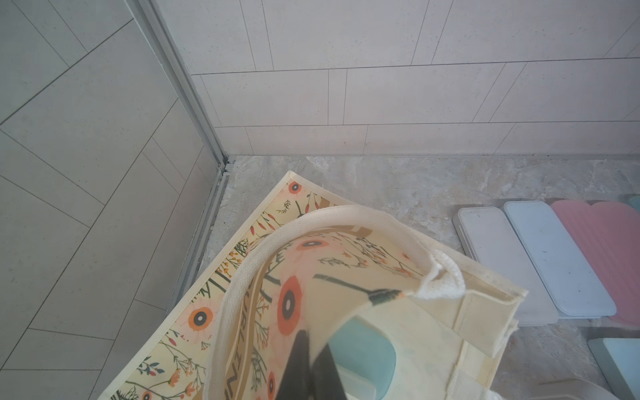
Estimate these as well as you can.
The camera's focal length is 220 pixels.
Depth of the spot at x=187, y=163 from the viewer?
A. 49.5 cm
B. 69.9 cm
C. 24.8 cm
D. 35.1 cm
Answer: A.
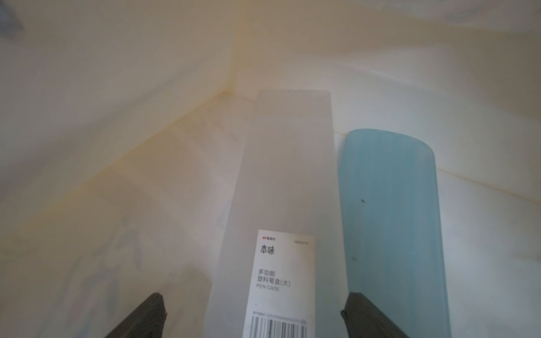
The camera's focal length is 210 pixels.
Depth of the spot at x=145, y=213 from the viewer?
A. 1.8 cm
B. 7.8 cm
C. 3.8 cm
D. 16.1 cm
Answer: D.
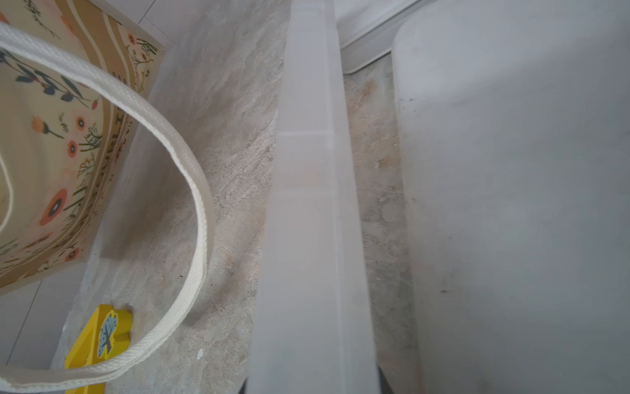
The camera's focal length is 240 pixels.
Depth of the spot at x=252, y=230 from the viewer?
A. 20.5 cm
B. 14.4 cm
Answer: A.
